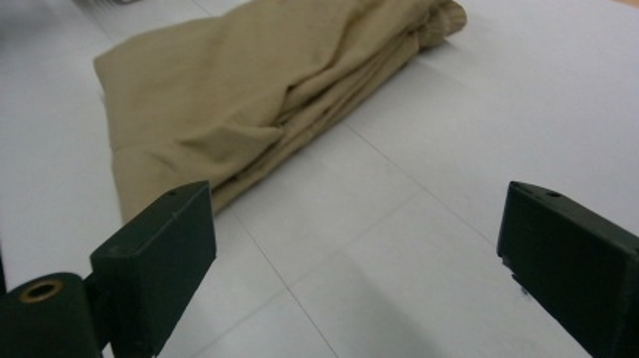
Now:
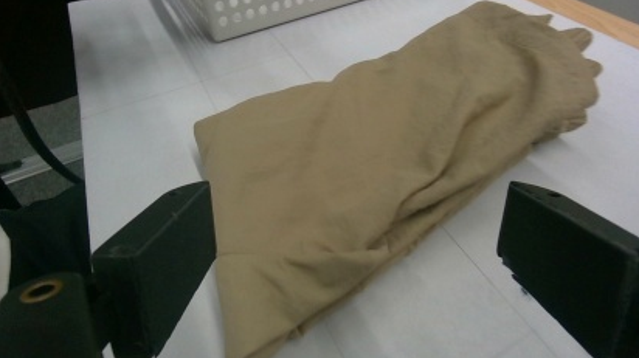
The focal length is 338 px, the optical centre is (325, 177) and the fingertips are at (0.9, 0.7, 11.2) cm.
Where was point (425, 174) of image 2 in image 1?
[313, 65]
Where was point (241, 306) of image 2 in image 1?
[133, 184]
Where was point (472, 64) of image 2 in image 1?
out of view
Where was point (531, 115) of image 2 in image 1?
[401, 1]
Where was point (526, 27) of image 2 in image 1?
out of view
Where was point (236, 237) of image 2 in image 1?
[130, 133]
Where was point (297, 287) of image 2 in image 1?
[187, 162]
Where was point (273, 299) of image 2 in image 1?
[164, 174]
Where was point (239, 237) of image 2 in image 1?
[133, 133]
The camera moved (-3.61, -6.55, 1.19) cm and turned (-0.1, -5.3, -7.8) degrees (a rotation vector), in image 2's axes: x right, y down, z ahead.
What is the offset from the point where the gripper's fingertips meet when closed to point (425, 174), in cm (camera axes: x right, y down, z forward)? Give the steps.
Match in image 1: (313, 65)
Lens distortion: small
Without the rotation = (313, 65) rotated by (0.1, 5.3, 7.8) degrees = (360, 66)
Shift in y = 66 - 174 = -108 px
Pixels from centre = 66 - 177 = -111 px
Depth = (focal length * move down - pixels from centre * move ahead) / shift = (338 * (-6.55) - (-111) * 1.19) / (-108) = (-2213.9 - (-132.09)) / (-108) = -2081.81 / (-108) = 19.3 cm
Right of the camera = (x - centre x) * depth / focal length = (425 - 325) * 19.3 / 338 = 5.7 cm
Down from the camera = (y - centre y) * depth / focal length = (174 - 177) * 19.3 / 338 = -0.2 cm
From the fingertips = (right, down, depth) - fingertips = (5.7, -0.2, 19.3) - (0.9, 0.7, 11.2) = (4.8, -0.9, 8.1) cm
Between the fingers? no
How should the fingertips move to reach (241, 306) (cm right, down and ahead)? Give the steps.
Match in image 1: (133, 184)
Lens distortion: small
Without the rotation = (133, 184) rotated by (0.1, 5.3, 7.8) degrees = (173, 160)
Shift in y = 160 - 306 = -146 px
Pixels from centre = 160 - 177 = -17 px
Depth = (focal length * move down - pixels from centre * move ahead) / shift = (338 * (-6.55) - (-17) * 1.19) / (-146) = (-2213.9 - (-20.23)) / (-146) = -2193.67 / (-146) = 15.0 cm
Right of the camera = (x - centre x) * depth / focal length = (241 - 325) * 15.0 / 338 = -3.7 cm
Down from the camera = (y - centre y) * depth / focal length = (306 - 177) * 15.0 / 338 = 5.7 cm
From the fingertips = (right, down, depth) - fingertips = (-3.7, 5.7, 15.0) - (0.9, 0.7, 11.2) = (-4.6, 5.0, 3.8) cm
Between the fingers? no
